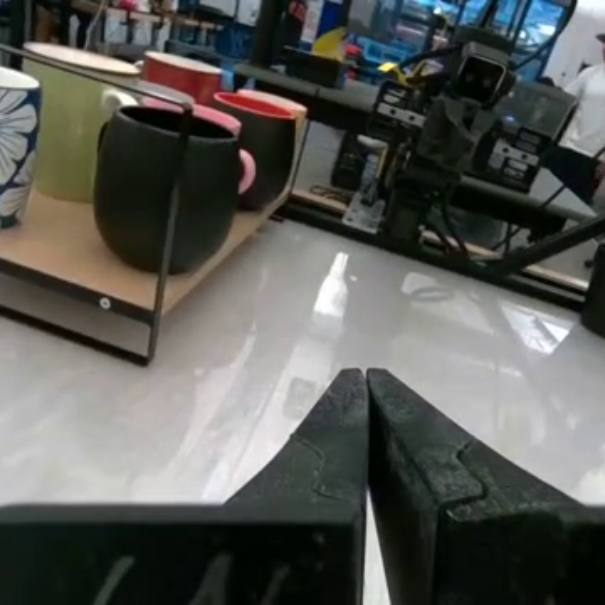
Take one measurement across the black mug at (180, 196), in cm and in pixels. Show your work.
True size ≈ 10.2 cm
Edge pixels: (96, 176), (235, 209)
Size in the image = √((235 − 96)² + (209 − 176)²) = 143 px
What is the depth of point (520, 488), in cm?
6.2
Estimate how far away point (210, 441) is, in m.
0.34
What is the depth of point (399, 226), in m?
0.76
